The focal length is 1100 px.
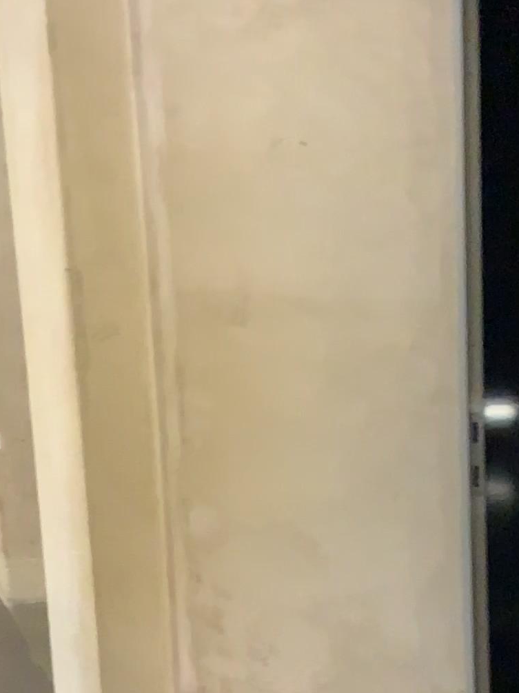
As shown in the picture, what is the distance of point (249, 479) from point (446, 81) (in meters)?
0.93

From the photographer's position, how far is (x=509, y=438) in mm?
2430

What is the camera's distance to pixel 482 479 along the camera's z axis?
2408 millimetres

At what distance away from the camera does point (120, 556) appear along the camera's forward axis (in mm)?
2391

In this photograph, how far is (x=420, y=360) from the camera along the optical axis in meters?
2.34

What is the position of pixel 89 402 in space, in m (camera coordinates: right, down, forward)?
(-0.36, 0.12, 2.34)

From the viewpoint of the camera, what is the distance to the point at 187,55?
2.24m

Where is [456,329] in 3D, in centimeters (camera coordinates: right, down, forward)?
(42, -4, 234)

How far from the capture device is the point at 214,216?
2.27m

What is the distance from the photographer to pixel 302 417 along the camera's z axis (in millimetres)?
2334

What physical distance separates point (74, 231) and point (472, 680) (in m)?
1.32

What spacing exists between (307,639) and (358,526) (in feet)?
0.91

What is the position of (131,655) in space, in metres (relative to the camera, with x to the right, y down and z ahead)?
(-0.28, 0.68, 2.39)

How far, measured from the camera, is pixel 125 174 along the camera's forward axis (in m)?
2.31

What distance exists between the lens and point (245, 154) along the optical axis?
89.1 inches
